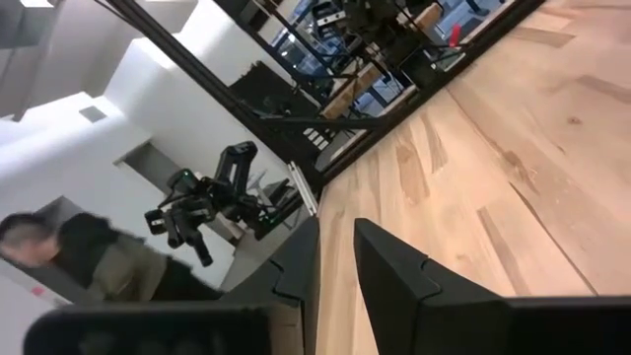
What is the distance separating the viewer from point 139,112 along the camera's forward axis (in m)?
3.947

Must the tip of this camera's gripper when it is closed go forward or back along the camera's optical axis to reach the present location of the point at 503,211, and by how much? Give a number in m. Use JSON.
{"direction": "forward", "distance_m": 0.199}

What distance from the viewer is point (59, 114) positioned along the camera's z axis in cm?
355.7

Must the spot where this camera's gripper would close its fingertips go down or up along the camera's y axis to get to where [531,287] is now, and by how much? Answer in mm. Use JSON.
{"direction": "down", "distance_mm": 62}

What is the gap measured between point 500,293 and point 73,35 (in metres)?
4.121

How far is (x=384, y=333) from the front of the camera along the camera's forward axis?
0.080 metres

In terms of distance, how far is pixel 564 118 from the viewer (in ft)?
1.079

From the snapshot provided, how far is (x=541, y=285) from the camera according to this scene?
9.12 inches

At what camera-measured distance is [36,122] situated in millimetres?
3368

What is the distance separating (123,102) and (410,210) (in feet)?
14.433

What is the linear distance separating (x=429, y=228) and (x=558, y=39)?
0.330m

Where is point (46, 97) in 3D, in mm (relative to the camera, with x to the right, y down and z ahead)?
(-2959, -901, 3497)

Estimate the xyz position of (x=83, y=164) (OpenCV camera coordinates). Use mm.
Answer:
(-2511, -158, 3439)

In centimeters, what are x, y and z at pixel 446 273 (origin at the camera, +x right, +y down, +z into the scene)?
(2.8, 2.0, 6.8)

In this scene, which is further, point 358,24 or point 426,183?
point 358,24

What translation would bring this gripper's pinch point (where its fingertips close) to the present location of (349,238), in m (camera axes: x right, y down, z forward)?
(0.045, 0.076, 0.401)

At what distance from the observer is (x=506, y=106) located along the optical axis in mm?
426

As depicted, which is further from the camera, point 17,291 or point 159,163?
point 159,163

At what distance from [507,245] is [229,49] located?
12.385 feet

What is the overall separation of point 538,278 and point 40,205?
3.922 metres

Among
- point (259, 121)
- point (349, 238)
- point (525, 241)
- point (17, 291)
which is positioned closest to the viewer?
point (525, 241)

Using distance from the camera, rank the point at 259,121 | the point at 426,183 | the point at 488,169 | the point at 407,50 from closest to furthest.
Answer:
the point at 488,169
the point at 426,183
the point at 407,50
the point at 259,121

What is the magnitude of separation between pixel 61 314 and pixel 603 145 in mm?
366

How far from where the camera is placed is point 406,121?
691 millimetres

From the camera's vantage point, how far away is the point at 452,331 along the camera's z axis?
1.99 inches

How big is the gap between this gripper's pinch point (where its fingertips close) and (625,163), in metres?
0.270

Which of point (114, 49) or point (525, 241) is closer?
point (525, 241)
